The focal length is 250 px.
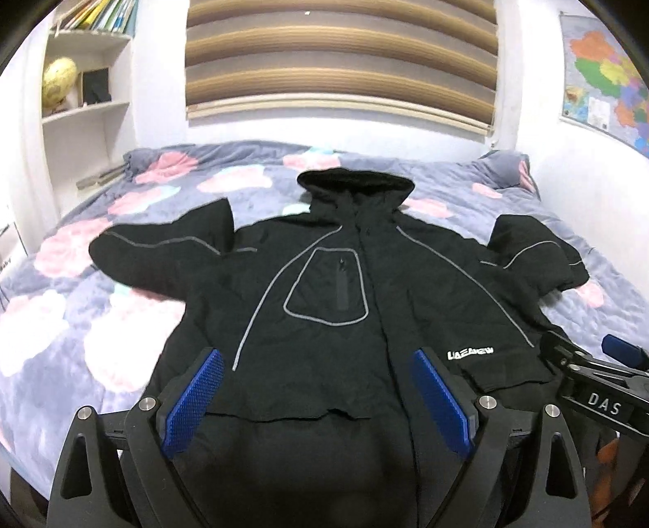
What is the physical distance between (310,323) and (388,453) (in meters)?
0.17

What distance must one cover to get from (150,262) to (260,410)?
0.30m

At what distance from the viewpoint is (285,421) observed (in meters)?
0.18

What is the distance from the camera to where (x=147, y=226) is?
0.48 m

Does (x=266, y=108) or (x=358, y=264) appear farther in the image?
(x=266, y=108)

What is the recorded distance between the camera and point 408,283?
37.0 centimetres

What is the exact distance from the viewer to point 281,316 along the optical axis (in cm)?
29.7

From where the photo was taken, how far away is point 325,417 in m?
0.18

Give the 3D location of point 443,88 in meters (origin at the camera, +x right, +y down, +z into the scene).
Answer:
(0.523, -0.776, 0.829)

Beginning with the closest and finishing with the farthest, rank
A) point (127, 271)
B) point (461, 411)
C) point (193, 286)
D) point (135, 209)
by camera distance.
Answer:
point (461, 411) → point (193, 286) → point (127, 271) → point (135, 209)

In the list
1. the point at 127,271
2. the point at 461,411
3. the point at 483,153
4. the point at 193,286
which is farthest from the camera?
the point at 483,153

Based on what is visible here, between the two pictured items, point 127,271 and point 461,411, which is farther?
point 127,271

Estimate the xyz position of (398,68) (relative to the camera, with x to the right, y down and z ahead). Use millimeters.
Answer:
(308, -812, 785)

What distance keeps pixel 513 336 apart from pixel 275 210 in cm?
53.5

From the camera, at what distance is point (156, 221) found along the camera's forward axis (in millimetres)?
525

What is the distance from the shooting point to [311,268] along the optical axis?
1.273ft

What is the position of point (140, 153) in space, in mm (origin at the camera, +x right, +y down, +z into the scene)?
(-854, -535, 875)

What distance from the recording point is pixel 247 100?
84.2 centimetres

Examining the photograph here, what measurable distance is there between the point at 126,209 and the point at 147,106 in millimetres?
630

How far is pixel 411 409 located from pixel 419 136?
44.17 inches

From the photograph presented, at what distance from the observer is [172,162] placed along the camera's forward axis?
891 millimetres

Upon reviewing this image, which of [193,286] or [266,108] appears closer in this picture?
[193,286]

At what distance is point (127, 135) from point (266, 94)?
73.3cm
